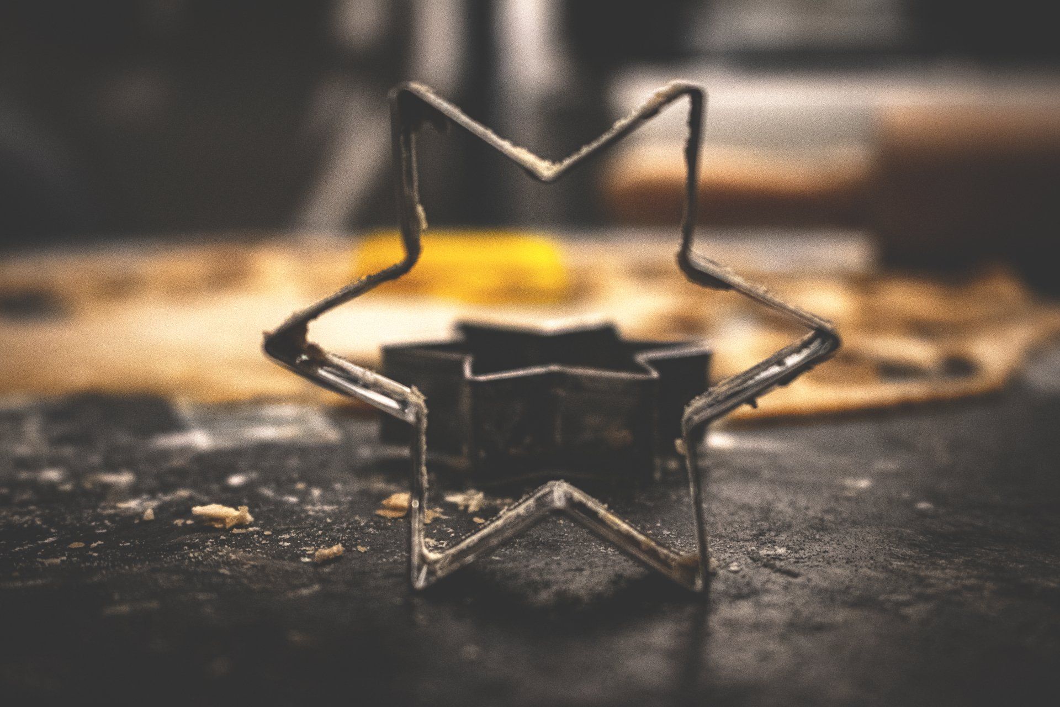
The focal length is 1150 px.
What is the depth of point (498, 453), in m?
0.170
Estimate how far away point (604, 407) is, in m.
0.168
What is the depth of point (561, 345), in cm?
18.6
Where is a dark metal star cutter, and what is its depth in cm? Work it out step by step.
Pixel: (413, 404)
Edges: (384, 268), (702, 429)
Size in the image = sqrt((702 - 384)^2 + (429 - 268)^2) = 356 px
Actual size: about 4.3 cm
Depth = focal length * actual size / size in the image = 1150 * 4.3 / 356 = 13.9 cm
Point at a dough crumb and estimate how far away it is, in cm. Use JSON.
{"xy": [402, 508], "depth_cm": 16.3}
